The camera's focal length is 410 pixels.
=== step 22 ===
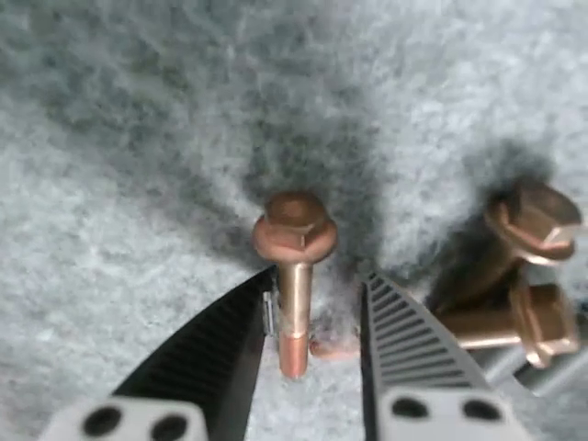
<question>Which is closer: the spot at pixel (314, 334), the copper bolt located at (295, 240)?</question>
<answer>The copper bolt located at (295, 240)</answer>
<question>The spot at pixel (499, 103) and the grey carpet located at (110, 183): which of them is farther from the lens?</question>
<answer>The grey carpet located at (110, 183)</answer>
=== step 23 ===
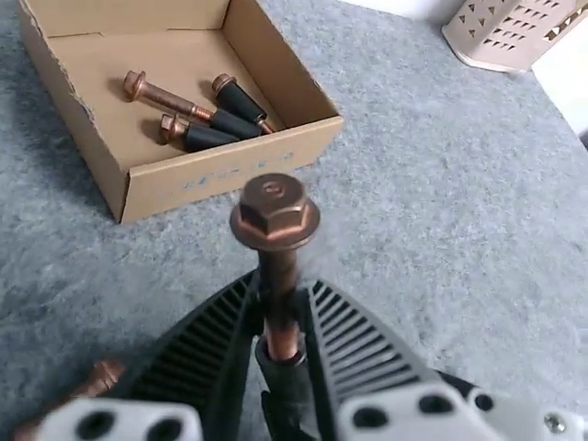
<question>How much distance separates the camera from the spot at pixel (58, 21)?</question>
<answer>26.7cm</answer>
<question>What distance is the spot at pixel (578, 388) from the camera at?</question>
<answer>31.2cm</answer>
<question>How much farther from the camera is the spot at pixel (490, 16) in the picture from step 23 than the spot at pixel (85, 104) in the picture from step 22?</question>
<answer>37.6cm</answer>
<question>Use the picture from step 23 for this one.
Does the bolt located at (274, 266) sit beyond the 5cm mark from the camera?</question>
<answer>Yes</answer>
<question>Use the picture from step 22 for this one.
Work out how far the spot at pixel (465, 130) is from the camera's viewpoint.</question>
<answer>9.6cm</answer>
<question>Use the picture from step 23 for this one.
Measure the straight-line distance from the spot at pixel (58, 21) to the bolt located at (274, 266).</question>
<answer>26.0cm</answer>
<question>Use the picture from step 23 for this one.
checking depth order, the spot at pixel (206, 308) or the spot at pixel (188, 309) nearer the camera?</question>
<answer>The spot at pixel (206, 308)</answer>
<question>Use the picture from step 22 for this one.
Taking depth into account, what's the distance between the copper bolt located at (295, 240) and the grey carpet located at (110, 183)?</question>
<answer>5.4cm</answer>
